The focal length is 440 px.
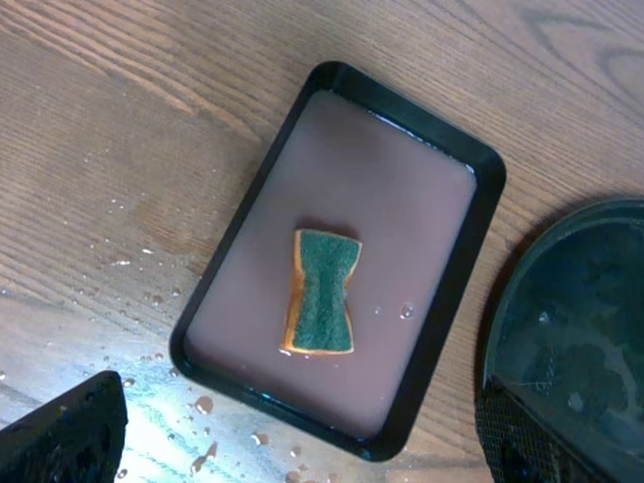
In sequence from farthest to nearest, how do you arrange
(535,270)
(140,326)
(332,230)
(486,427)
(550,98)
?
(550,98)
(535,270)
(332,230)
(140,326)
(486,427)

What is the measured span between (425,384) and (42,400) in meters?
0.284

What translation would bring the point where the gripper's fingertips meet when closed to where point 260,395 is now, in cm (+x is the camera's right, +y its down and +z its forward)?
(-4.2, 8.5, 23.9)

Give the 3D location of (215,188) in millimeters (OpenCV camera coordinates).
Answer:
(-87, -43, 351)

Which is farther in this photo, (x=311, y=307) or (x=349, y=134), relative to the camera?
(x=349, y=134)

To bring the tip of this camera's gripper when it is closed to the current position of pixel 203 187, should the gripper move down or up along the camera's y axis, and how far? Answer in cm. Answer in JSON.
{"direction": "up", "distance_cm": 7.8}

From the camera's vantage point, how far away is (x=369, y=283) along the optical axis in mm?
367

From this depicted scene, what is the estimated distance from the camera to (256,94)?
1.219ft

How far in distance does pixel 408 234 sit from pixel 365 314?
8.0 cm

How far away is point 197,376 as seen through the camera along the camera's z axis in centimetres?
32.1

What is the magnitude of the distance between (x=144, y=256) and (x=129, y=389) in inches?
3.89

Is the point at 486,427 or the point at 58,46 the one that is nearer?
the point at 486,427

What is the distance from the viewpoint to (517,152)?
16.73 inches

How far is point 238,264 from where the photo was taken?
34.4 cm

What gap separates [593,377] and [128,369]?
400mm

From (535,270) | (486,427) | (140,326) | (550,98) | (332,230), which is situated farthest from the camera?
(550,98)

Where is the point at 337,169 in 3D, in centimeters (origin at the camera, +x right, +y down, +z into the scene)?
(1.3, -6.1, 37.5)

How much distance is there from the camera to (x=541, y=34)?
45.4cm

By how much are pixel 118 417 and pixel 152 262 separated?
0.255m

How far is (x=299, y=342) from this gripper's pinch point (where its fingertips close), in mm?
247

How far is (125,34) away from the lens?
35.3cm

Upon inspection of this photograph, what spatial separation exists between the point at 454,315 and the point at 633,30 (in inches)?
15.36

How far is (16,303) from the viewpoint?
303 mm

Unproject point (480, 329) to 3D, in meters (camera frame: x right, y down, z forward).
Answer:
(0.139, 0.077, 0.388)

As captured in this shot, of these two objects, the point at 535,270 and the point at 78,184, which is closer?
the point at 78,184

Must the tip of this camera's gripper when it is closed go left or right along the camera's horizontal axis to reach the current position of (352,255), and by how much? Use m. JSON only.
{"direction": "right", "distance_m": 0.029}

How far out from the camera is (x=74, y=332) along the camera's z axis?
310 mm
